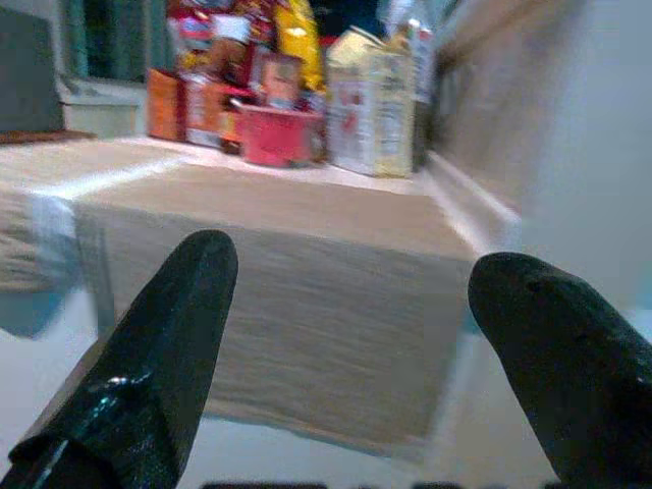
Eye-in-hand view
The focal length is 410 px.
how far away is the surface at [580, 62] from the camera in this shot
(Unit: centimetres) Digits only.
24.1
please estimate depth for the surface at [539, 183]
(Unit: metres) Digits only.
0.273
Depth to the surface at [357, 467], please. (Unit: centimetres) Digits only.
37.6
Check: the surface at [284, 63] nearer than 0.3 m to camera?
no
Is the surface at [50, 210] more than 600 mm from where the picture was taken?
no
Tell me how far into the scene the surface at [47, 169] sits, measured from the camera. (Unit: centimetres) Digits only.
39.8
